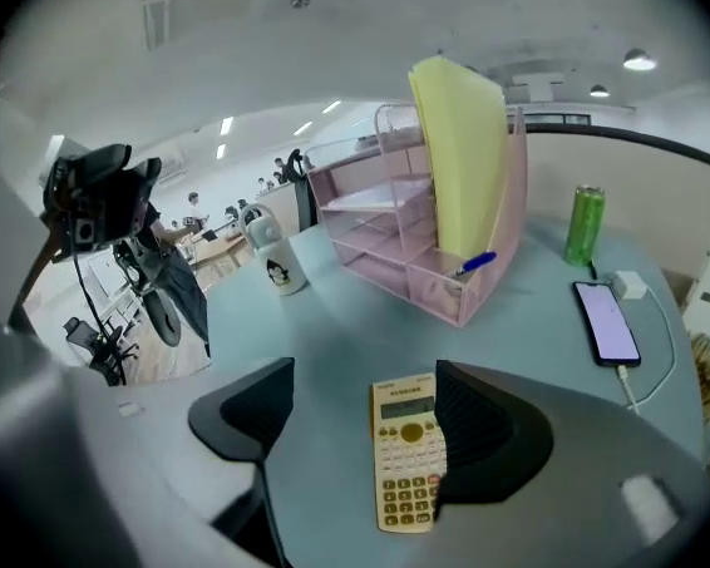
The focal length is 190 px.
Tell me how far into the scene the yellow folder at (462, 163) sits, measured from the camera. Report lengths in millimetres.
Maybe 182 millimetres.
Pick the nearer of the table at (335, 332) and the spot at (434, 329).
The spot at (434, 329).
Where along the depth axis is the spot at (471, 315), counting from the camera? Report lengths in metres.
0.250 metres from the camera.
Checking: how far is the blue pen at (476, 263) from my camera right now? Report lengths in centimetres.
The depth is 20.7 centimetres.
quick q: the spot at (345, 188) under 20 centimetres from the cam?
no
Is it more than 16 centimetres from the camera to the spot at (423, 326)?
yes
